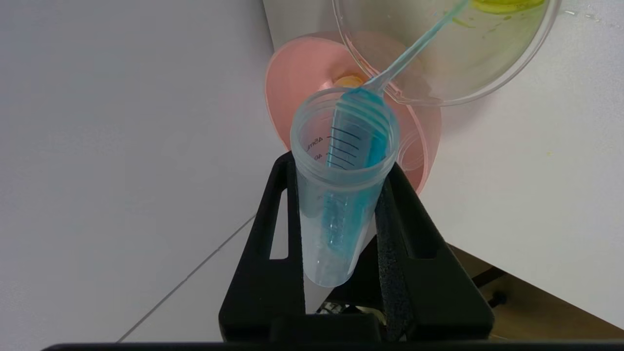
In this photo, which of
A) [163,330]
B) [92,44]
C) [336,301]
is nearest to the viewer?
[92,44]

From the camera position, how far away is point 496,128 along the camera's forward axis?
0.790 feet

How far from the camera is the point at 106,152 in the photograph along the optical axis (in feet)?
0.813

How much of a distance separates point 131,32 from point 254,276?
0.765ft

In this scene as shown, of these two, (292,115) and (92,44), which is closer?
(92,44)

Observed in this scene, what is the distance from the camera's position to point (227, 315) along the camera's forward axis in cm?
6.7

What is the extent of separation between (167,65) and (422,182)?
0.728 feet

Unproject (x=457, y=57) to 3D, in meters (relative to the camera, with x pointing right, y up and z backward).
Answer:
(0.107, 0.083, -0.225)

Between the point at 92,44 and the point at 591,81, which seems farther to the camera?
the point at 92,44

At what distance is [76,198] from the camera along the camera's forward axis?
0.797 ft

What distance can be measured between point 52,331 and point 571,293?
1.510 ft

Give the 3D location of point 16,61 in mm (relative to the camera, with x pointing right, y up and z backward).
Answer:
(-177, 67, -189)

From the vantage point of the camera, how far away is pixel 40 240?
234 millimetres

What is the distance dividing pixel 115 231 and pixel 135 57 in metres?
0.152

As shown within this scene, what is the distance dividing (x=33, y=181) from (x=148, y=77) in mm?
110

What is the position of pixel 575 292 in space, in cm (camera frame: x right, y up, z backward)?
(24.3, -10.9, -28.4)

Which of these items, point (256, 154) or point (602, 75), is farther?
point (256, 154)

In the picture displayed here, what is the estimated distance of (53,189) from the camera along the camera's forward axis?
9.01 inches

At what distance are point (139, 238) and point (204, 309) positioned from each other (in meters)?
0.159

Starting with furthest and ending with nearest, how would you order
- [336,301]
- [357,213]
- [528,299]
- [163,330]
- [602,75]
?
[528,299]
[336,301]
[163,330]
[602,75]
[357,213]

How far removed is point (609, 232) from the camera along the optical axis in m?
0.231

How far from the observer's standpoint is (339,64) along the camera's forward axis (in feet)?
0.896

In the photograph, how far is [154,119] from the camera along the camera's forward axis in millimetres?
269
